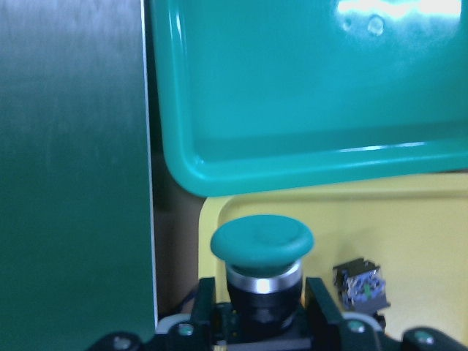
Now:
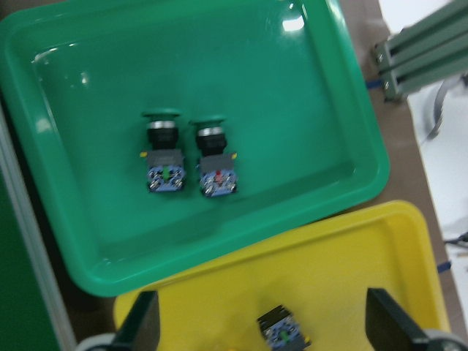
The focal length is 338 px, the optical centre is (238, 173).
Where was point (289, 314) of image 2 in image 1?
[377, 267]
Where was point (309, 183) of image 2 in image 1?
[427, 134]
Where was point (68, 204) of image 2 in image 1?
[178, 76]
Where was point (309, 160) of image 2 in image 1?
[434, 109]
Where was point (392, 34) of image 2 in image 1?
out of view
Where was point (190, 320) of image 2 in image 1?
hidden
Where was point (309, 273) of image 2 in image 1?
[400, 231]
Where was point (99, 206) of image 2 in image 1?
[204, 93]
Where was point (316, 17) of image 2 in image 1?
out of view
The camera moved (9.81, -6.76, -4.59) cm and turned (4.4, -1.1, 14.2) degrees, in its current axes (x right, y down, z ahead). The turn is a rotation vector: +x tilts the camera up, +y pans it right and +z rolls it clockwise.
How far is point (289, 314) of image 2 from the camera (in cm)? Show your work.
Match in image 1: (377, 267)
Lens distortion: small
Corrected for the turn = (377, 267) rotated by (-4.4, 1.1, -14.2) degrees = (410, 257)
Parallax in x = 410 - 289 = 121 px
Pixels from centre = 410 - 238 = 172 px
Depth = (focal length * move right - pixels from centre * move ahead) / parallax = (338 * 9.81 - 172 * (-4.59)) / 121 = (3315.78 - (-789.48)) / 121 = 4105.26 / 121 = 33.9 cm
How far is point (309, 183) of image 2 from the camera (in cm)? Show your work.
Match in image 1: (427, 134)
Lens distortion: small
Corrected for the turn = (427, 134) rotated by (-4.4, 1.1, -14.2) degrees = (421, 114)
Parallax in x = 421 - 309 = 112 px
Pixels from centre = 421 - 238 = 183 px
Depth = (focal length * move right - pixels from centre * move ahead) / parallax = (338 * 9.81 - 183 * (-4.59)) / 112 = (3315.78 - (-839.97)) / 112 = 4155.75 / 112 = 37.1 cm
